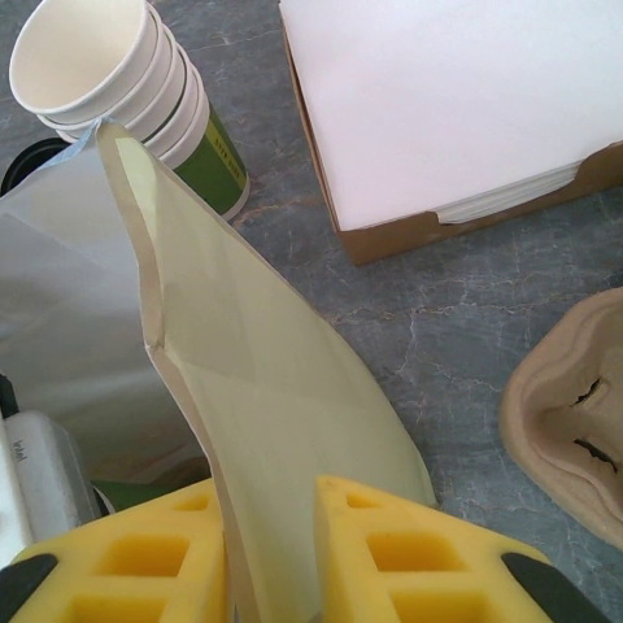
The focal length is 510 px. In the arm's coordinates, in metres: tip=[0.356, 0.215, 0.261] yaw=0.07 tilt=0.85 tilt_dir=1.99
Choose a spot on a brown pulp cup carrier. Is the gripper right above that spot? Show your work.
Brown pulp cup carrier: at (595, 401)
Spot straight below the gripper: (277, 498)
Error right in the image ~ 0.095 m
Error up in the image ~ 0.040 m
Image right, in the arm's axes = (cos(yaw), sin(yaw)) = (cos(0.07), sin(0.07)) = (0.998, 0.070)
Image up, in the arm's axes = (-sin(yaw), cos(yaw)) = (-0.070, 0.998)
Move = error right * image right + error up * image up = 0.095 * (0.998, 0.070) + 0.040 * (-0.070, 0.998) = (0.092, 0.047) m
New position = tip + move = (0.356, 0.215) + (0.092, 0.047) = (0.448, 0.262) m
Distance to move = sqrt(0.092**2 + 0.047**2) = 0.103 m
Lined up (within 0.02 m)? 0.103 >= 0.02, so no
